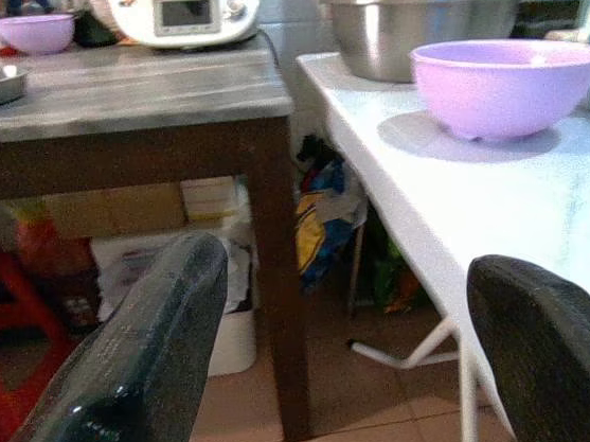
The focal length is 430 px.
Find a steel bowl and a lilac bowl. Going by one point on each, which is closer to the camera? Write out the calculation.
Steel bowl: pixel (380, 23), depth ~ 51.1 cm
Lilac bowl: pixel (496, 90), depth ~ 30.4 cm
Compare the depths: 30.4 < 51.1
Closer to the camera: lilac bowl
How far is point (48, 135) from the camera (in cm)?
46.6
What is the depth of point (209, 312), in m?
0.087
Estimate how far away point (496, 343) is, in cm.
8.9
